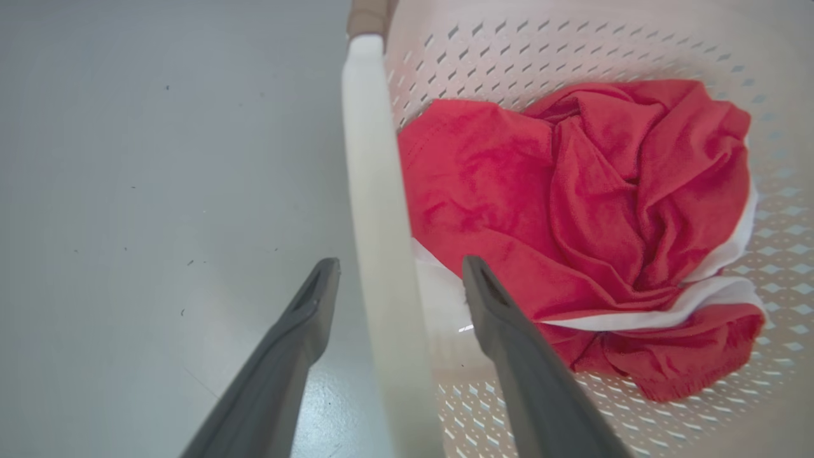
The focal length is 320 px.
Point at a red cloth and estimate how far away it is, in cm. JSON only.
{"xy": [586, 189], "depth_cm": 17.8}
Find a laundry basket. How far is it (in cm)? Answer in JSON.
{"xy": [496, 51], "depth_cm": 15.5}
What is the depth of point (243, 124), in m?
0.240
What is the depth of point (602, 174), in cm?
17.4
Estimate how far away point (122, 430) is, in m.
0.213
